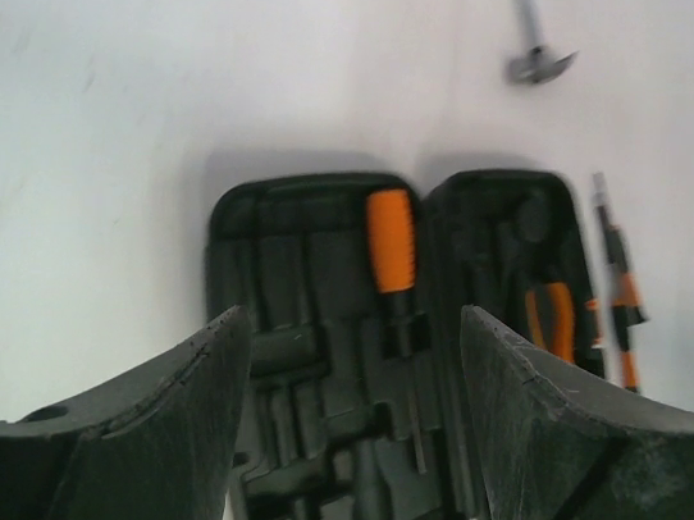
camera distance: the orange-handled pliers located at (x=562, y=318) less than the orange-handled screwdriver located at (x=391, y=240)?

No

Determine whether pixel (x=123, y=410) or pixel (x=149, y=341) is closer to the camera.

Pixel (x=123, y=410)

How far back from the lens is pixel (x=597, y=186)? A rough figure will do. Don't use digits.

Forty-six centimetres

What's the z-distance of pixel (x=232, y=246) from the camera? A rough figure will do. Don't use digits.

Twenty-seven centimetres

